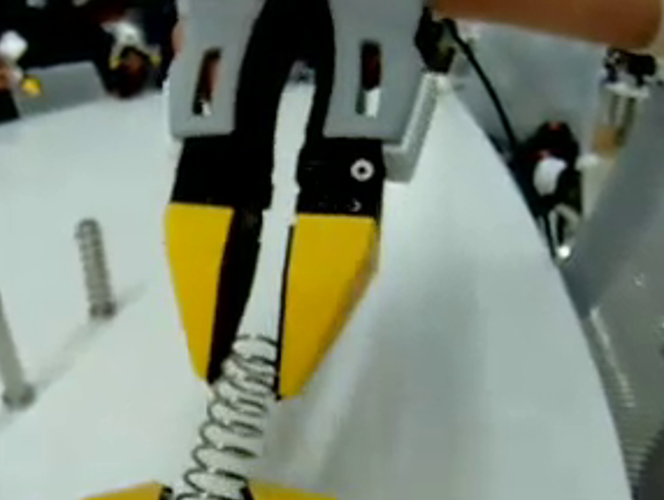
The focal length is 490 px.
Could you work out the distance between the point at [572, 259] and the point at [393, 443]? [m]

roughly 0.237m

Give me the range from the camera to the point at [393, 443]. [m]

roughly 0.190m

Say whether the point at [166, 354] is located less than 0.14m from the camera that shot this. True or false?

false

Estimate depth: the point at [82, 96]. [m]

roughly 1.331m

Which sits closer to the camera, the point at [479, 322] or the point at [179, 177], in this frame?

the point at [179, 177]

What's the distance from my viewpoint to the point at [409, 382]? [m]

roughly 0.227m

